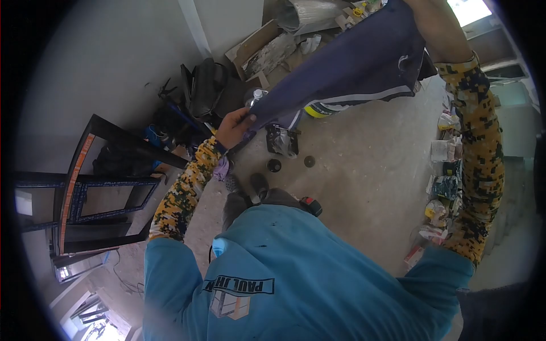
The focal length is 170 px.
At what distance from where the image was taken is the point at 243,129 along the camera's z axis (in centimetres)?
37.2

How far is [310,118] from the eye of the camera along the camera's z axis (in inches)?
53.62

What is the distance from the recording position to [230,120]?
36.6 centimetres

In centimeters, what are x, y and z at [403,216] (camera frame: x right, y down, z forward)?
(147.4, 51.6, 168.9)

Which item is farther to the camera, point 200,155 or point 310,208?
point 310,208

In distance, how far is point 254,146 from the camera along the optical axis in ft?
4.474

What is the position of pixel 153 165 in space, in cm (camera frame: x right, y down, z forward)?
(-95.0, -6.5, 103.6)

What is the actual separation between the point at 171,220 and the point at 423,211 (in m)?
2.590

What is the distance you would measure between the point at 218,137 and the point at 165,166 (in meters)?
1.116

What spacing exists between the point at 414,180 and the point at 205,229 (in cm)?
233.3

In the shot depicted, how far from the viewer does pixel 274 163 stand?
1.168m

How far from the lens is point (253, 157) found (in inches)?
53.91

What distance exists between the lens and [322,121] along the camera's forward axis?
55.06 inches

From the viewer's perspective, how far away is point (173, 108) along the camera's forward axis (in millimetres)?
985

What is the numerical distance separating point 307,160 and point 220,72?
37.66 inches

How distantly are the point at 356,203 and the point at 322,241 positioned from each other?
139.1 centimetres

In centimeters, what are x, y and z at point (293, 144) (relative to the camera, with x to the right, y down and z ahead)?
(9.2, -23.6, 135.0)

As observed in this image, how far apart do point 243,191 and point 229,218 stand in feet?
2.262

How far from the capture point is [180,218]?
0.298 meters

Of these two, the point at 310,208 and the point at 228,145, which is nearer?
the point at 228,145
